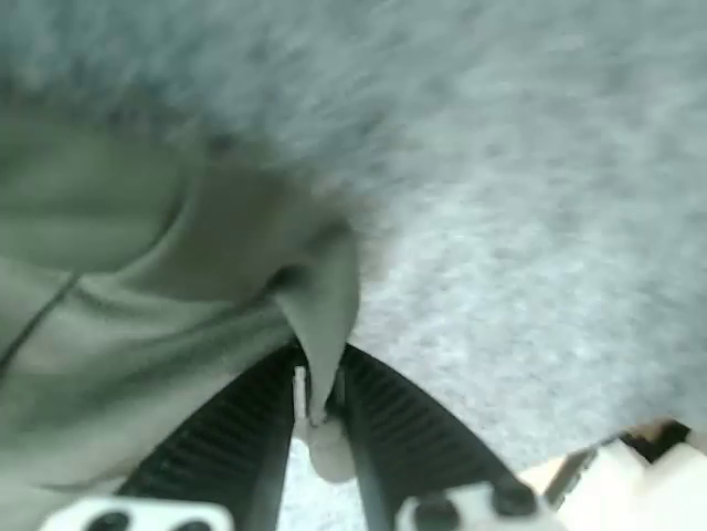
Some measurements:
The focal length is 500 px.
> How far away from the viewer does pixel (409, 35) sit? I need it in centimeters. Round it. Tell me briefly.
Looking through the camera, pixel (409, 35) is about 10 centimeters away.
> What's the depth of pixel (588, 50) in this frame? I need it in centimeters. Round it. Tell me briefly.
Looking through the camera, pixel (588, 50) is about 11 centimeters away.
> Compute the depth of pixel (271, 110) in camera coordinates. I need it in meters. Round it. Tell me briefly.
In this image, the depth of pixel (271, 110) is roughly 0.10 meters.
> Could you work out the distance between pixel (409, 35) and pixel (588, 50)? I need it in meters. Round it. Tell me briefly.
Pixel (409, 35) and pixel (588, 50) sit about 0.04 meters from each other.
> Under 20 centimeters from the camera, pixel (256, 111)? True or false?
True
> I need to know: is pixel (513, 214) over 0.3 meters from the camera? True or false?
False
